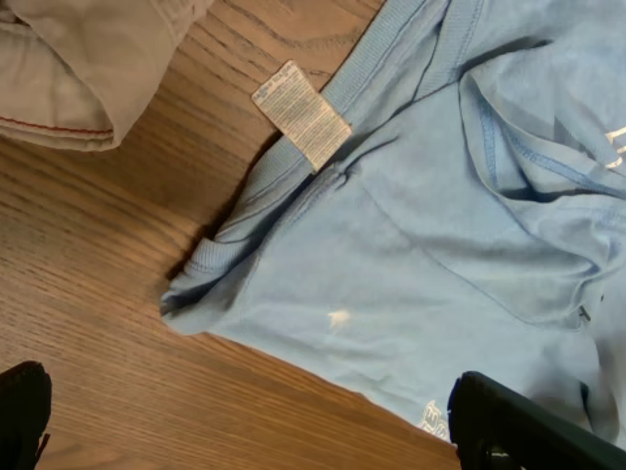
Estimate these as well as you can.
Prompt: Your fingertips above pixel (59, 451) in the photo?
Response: Yes.

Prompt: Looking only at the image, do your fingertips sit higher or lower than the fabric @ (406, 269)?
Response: In the image, the fingertips appear lower than the fabric @ (406, 269).

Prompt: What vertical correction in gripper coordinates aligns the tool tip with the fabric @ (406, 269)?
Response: You'd move 57 mm down.

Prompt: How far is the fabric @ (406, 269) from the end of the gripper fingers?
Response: It's 183 mm.

